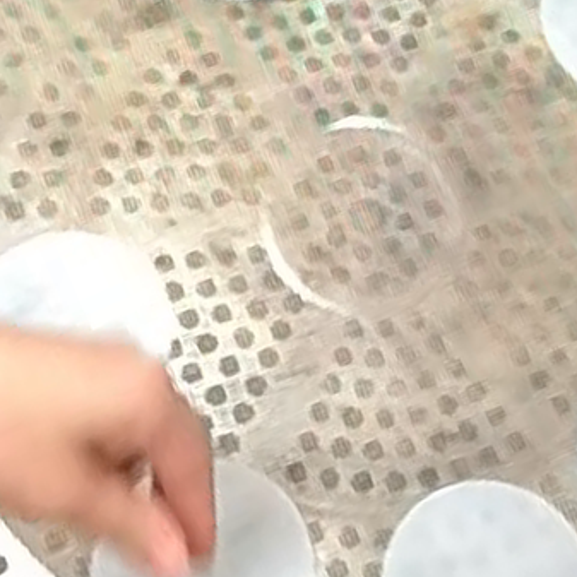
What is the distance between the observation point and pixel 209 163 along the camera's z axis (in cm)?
60.5

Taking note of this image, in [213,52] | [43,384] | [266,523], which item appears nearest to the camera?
[43,384]

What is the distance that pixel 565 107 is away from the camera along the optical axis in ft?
2.032

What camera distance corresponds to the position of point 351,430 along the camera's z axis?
1.865 ft

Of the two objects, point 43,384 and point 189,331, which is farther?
point 189,331

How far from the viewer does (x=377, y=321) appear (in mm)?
582

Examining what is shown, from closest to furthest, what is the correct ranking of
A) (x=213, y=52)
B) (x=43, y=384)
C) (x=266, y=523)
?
(x=43, y=384)
(x=266, y=523)
(x=213, y=52)

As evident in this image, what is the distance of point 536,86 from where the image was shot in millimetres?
622

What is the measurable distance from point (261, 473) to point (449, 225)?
15.3 centimetres

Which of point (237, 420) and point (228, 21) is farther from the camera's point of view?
point (228, 21)

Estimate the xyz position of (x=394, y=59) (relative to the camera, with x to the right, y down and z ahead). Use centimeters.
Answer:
(5.6, -12.0, 62.5)

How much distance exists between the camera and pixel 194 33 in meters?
0.627

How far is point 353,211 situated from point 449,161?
58mm

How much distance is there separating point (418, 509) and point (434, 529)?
11 millimetres

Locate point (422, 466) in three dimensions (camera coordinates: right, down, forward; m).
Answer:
(0.062, 0.082, 0.564)

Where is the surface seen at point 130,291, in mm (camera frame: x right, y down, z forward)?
(-75, 1, 582)

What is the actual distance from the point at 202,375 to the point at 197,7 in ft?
0.649

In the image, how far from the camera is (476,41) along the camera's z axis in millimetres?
629

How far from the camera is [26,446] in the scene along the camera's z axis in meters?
0.370

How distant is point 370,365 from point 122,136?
169 mm

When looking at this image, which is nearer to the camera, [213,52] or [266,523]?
[266,523]

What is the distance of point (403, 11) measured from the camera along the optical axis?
634mm

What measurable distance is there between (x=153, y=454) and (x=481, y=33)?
0.328 metres
